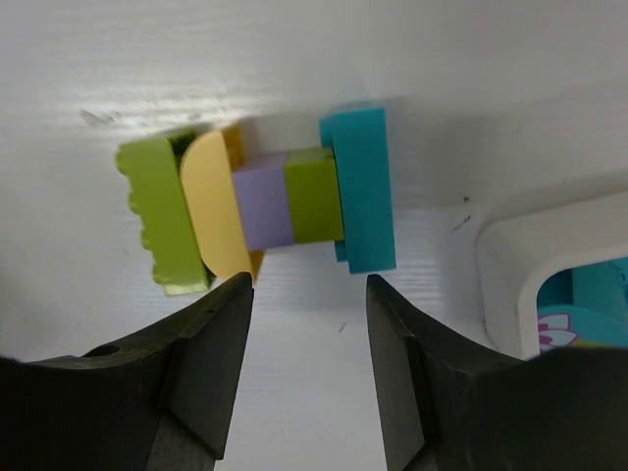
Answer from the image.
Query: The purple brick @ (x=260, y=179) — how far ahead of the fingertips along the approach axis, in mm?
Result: 25mm forward.
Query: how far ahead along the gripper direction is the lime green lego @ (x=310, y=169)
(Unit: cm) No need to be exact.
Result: Roughly 3cm.
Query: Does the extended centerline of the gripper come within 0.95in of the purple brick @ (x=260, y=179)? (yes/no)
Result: No.
